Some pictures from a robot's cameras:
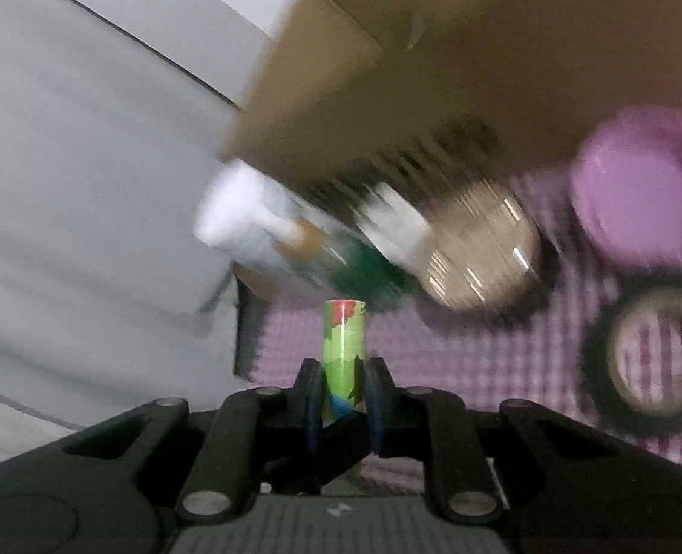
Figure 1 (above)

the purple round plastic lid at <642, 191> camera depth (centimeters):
19
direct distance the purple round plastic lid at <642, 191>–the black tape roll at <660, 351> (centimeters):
8
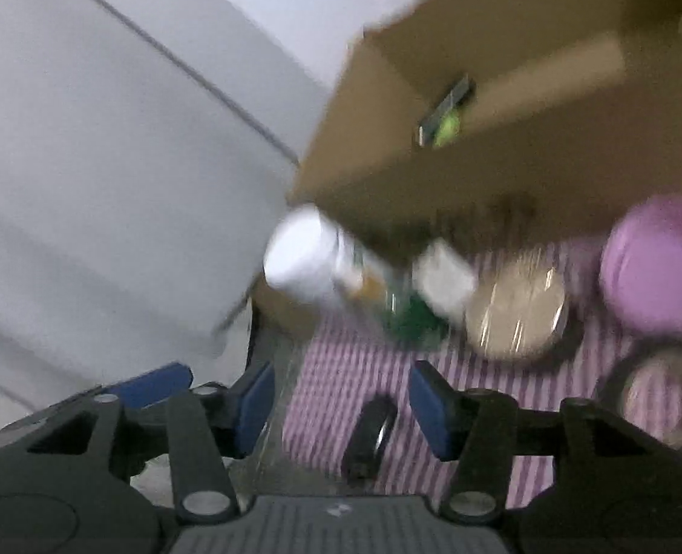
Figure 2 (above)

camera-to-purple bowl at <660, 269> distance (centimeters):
22
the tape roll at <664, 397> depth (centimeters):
19
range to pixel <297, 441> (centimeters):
39
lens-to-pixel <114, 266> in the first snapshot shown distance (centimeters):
107
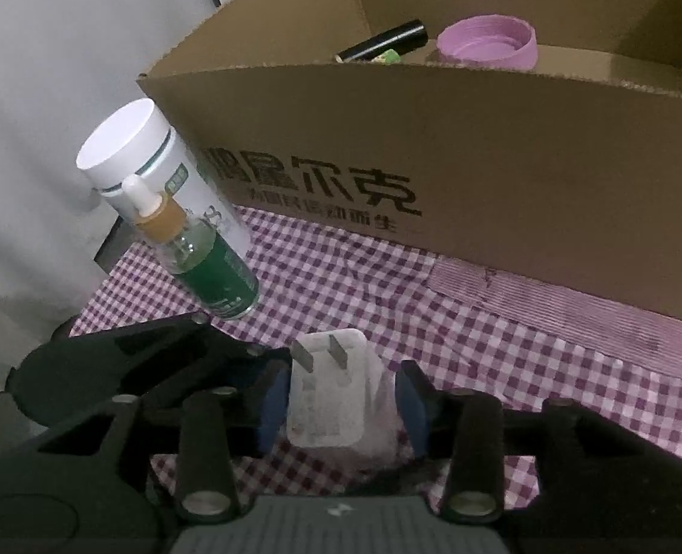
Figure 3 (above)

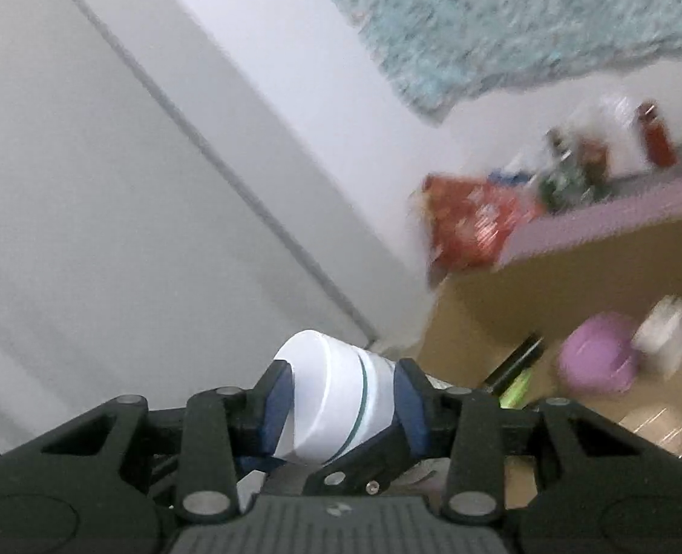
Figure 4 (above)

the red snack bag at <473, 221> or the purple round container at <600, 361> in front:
purple round container
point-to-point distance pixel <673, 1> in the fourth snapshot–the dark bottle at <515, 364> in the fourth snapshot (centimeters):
114
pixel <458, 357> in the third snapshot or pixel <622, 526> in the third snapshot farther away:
pixel <458, 357> in the third snapshot
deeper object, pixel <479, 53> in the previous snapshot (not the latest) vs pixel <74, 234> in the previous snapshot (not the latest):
pixel <74, 234> in the previous snapshot (not the latest)
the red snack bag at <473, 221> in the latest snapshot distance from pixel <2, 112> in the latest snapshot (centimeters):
125
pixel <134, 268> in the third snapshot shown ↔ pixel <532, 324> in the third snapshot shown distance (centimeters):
28
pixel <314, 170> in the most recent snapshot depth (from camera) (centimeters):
111
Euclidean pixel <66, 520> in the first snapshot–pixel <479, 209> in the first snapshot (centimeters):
22
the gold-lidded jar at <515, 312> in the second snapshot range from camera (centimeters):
25
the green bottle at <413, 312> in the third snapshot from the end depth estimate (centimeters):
31
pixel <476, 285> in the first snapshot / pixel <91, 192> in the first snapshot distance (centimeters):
110
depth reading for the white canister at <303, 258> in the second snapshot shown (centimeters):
31
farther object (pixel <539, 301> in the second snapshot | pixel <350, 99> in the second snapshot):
pixel <350, 99> in the second snapshot
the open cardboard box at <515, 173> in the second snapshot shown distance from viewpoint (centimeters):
27
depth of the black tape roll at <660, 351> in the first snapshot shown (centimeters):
16
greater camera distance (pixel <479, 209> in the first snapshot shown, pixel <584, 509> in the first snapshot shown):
pixel <479, 209> in the first snapshot shown
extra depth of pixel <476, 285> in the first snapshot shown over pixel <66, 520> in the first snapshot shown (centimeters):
17
